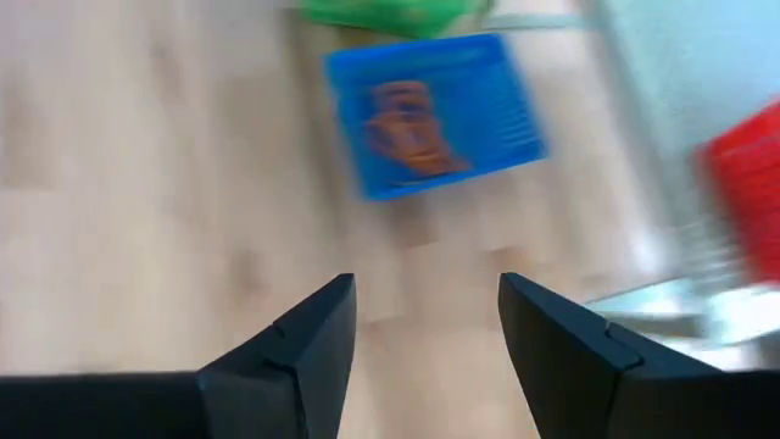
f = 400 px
Robot, is the blue basket located at [429, 112] under 0.1 meters from your finger tips? (yes/no) -> no
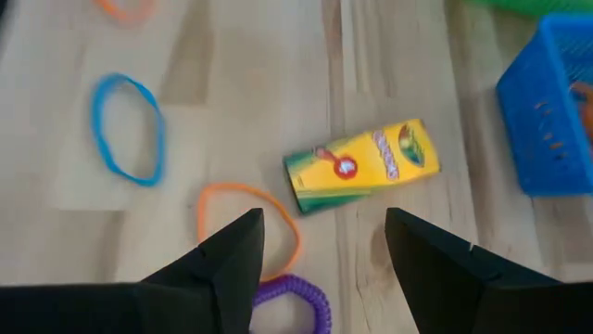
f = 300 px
Robot, is the yellow crayon packet under 0.2 meters from your finger tips? (yes/no) -> yes
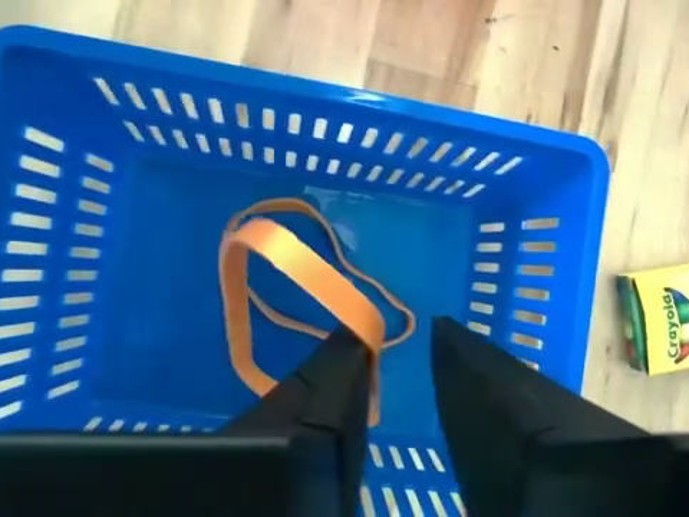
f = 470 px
Robot, is the blue basket located at [69, 188] under 0.3 meters from your finger tips? (yes/no) -> yes
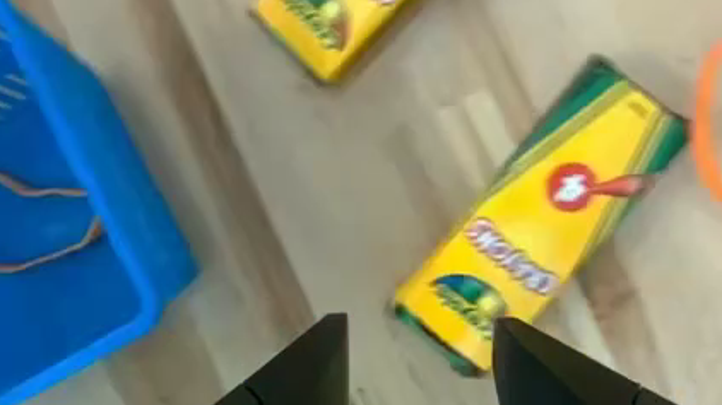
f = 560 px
Robot, is the crayon packet under 0.034 meters from your finger tips? (yes/no) -> no
